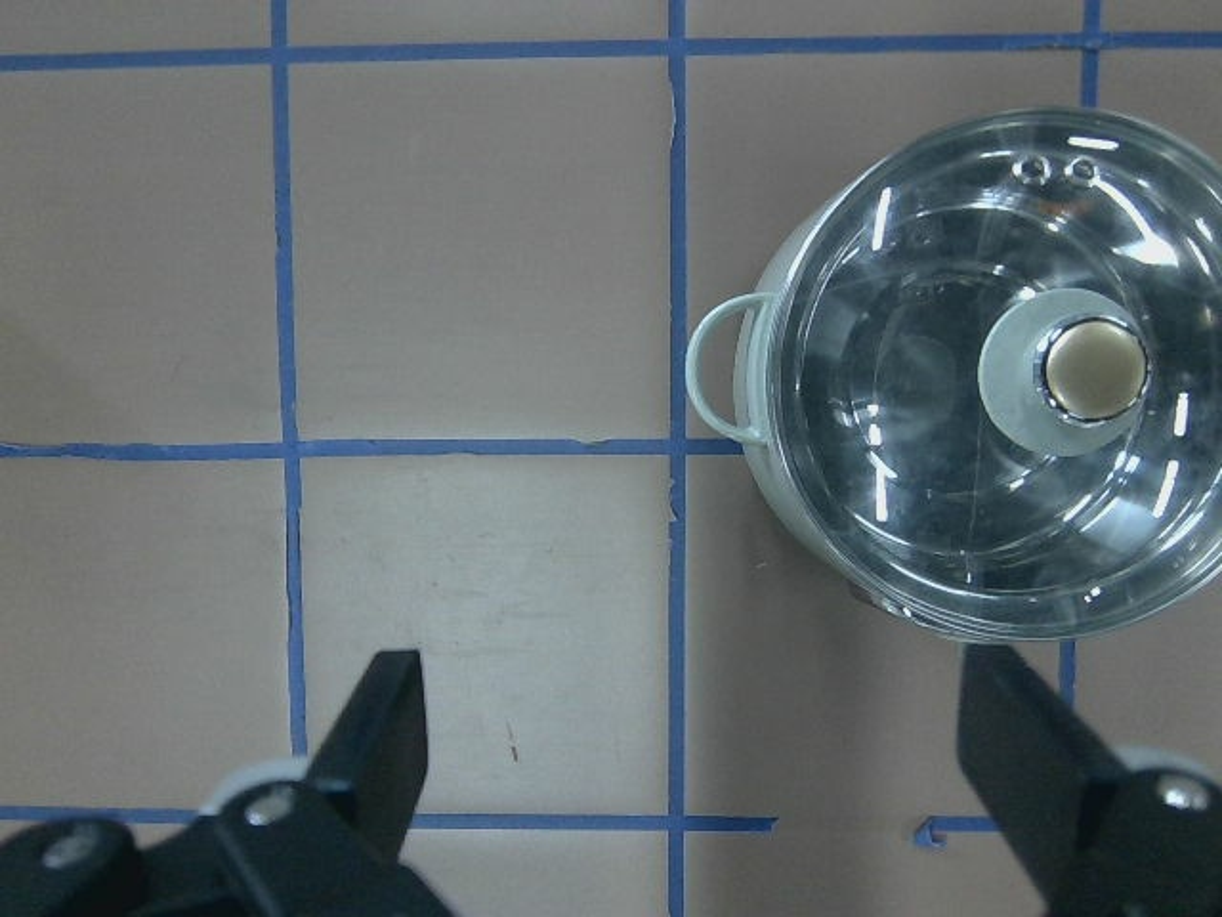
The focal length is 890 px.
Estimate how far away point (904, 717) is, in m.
0.539
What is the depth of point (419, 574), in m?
0.542
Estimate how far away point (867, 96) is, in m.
0.516
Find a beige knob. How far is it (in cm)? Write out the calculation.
Position in the image: (1096, 358)
Opposite edges: (1045, 369), (1146, 369)
Apparent span = 1146 - 1045 = 101 px
Actual span ≈ 3.7 cm
Depth = focal length × actual span / apparent span = 890 × 3.7 / 101 = 32.6 cm
